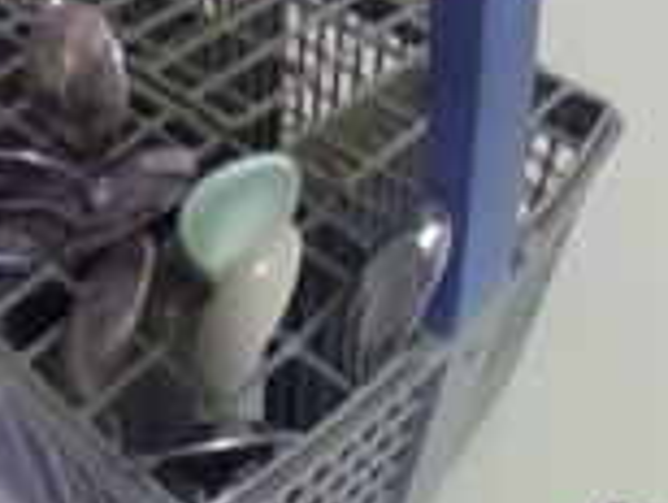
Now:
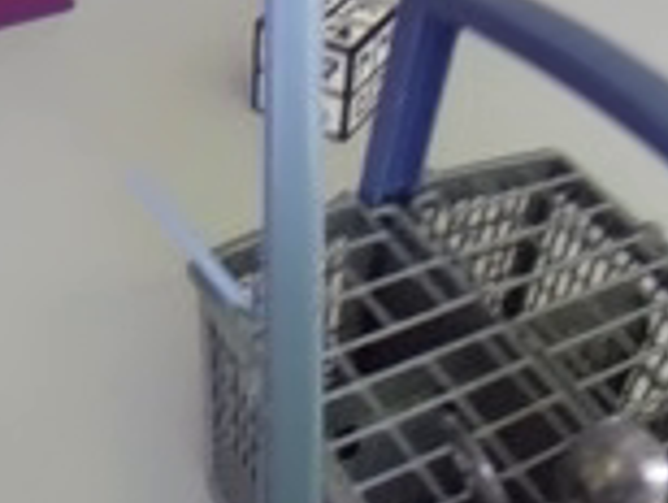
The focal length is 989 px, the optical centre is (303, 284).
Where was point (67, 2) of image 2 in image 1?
out of view
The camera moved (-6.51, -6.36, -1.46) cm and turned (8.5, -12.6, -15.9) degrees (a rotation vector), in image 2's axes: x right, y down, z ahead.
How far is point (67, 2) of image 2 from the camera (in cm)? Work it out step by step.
In image 1: out of view, so can't triangulate
Depth by eye ≈ 64.8 cm
